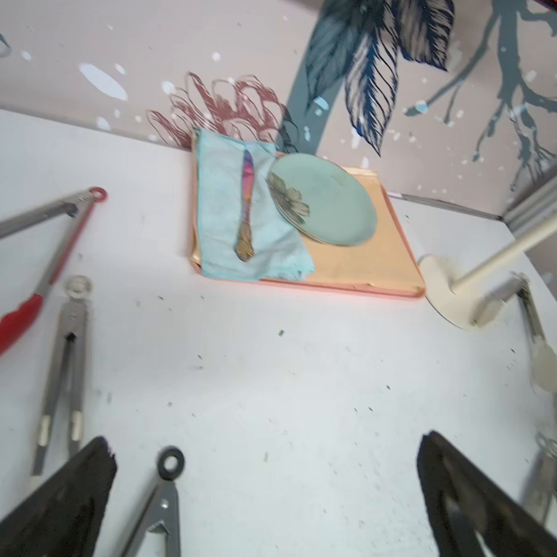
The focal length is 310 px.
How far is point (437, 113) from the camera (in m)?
0.590
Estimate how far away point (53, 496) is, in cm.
7.2
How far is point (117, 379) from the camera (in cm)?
30.0
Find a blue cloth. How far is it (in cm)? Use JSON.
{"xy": [281, 260], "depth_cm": 40.0}
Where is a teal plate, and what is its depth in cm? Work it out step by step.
Location: (322, 200)
Opposite edges: (275, 163), (369, 238)
Size in pixels = sqrt((369 - 275)^2 + (238 - 163)^2) = 120 px
True size ≈ 19.6 cm
Depth = focal length * true size / size in pixels = 310 * 19.6 / 120 = 50.6 cm
